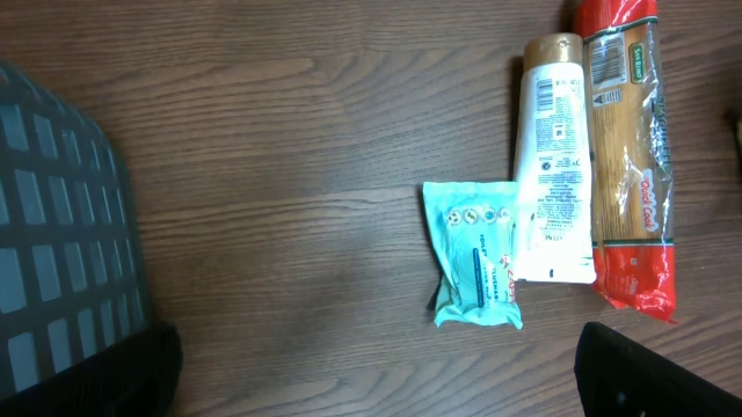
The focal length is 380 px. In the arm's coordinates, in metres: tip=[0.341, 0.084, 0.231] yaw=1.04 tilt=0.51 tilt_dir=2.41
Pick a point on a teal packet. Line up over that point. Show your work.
Teal packet: at (470, 207)
Spot straight below the gripper: (342, 259)
Error right in the picture: about 0.108 m
Error up in the picture: about 0.047 m
Picture right, in the arm's axes = (cos(yaw), sin(yaw)) = (cos(1.04), sin(1.04)) = (0.506, 0.862)
Picture up, in the arm's axes = (-sin(yaw), cos(yaw)) = (-0.862, 0.506)
Move = error right * picture right + error up * picture up = 0.108 * (0.506, 0.862) + 0.047 * (-0.862, 0.506) = (0.014, 0.117) m
Goal = tip + move = (0.341, 0.084) + (0.014, 0.117) = (0.355, 0.201) m
Distance to move = sqrt(0.014^2 + 0.117^2) = 0.118 m
Lined up already (within 0.02 m)? 0.118 >= 0.02, so no
